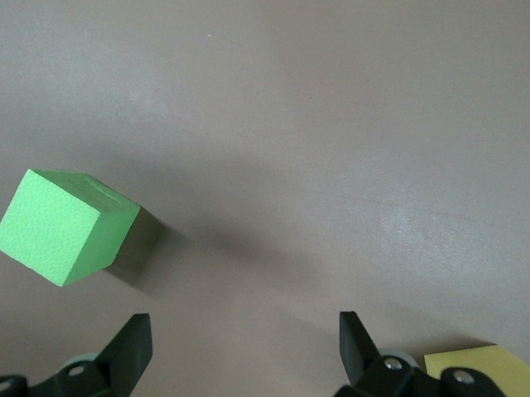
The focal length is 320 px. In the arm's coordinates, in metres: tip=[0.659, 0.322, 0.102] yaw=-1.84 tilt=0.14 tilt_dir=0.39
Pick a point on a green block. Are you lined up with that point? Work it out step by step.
Green block: pixel (65, 225)
Where the gripper would land: (263, 270)
Gap right in the picture ≈ -0.131 m
Gap up in the picture ≈ 0.044 m
Picture right, in the arm's axes = (cos(yaw), sin(yaw)) = (cos(-1.84), sin(-1.84)) = (-0.266, -0.964)
Picture up, in the arm's axes = (-sin(yaw), cos(yaw)) = (0.964, -0.266)
Move = gap right × picture right + gap up × picture up = -0.131 × (-0.266, -0.964) + 0.044 × (0.964, -0.266) = (0.077, 0.115) m
New position = tip + move = (0.659, 0.322) + (0.077, 0.115) = (0.736, 0.437) m
Length of the move = √(0.077² + 0.115²) = 0.138 m
Lined up (within 0.02 m)? 0.138 ≥ 0.02, so no
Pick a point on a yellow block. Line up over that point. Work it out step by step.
Yellow block: pixel (495, 361)
Where the gripper would land: (263, 270)
Gap right in the picture ≈ 0.174 m
Gap up in the picture ≈ -0.064 m
Picture right, in the arm's axes = (cos(yaw), sin(yaw)) = (cos(-1.84), sin(-1.84)) = (-0.266, -0.964)
Picture up, in the arm's axes = (-sin(yaw), cos(yaw)) = (0.964, -0.266)
Move = gap right × picture right + gap up × picture up = 0.174 × (-0.266, -0.964) + (-0.064) × (0.964, -0.266) = (-0.108, -0.151) m
New position = tip + move = (0.659, 0.322) + (-0.108, -0.151) = (0.551, 0.171) m
Length of the move = √((-0.108)² + (-0.151)²) = 0.186 m
Lined up before the move (within 0.02 m)? 0.186 ≥ 0.02, so no
